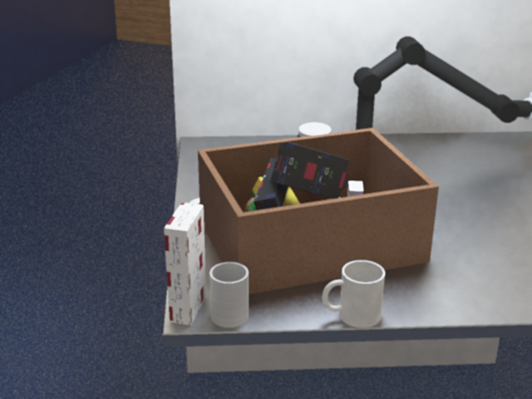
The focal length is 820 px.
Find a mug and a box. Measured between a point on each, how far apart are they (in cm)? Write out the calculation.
Mug: pixel (358, 295), depth ≈ 142.1 cm
Box: pixel (309, 170), depth ≈ 156.7 cm
Difference across the image ≈ 23.5 cm
Depth difference = 156.7 − 142.1 = 14.6 cm
Distance = √(difference across the image² + depth difference²) = √(23.5² + 14.6²) = 27.7 cm
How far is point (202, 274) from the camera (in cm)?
149.0
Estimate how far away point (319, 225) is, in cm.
152.1
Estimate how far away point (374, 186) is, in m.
1.825
